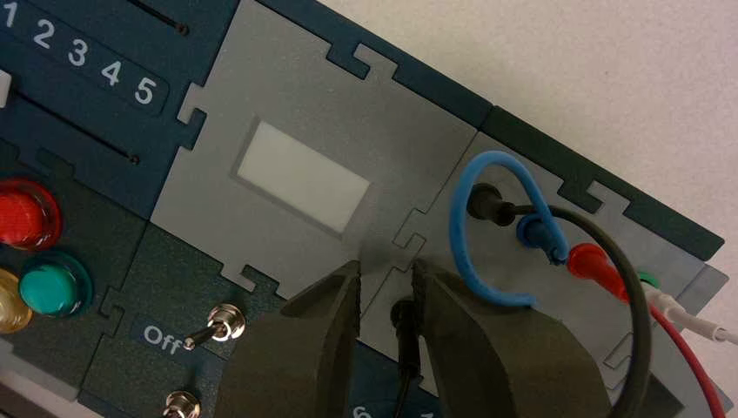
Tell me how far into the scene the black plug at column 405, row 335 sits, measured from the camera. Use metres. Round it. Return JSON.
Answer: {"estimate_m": 0.14}
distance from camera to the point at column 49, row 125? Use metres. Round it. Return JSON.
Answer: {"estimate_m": 0.15}
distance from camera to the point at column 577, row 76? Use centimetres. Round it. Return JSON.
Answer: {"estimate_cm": 20}
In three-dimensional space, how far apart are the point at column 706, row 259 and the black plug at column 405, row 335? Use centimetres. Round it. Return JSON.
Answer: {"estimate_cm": 11}
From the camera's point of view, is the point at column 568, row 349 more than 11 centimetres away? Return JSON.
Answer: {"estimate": false}
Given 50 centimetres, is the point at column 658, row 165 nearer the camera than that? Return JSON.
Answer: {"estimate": true}
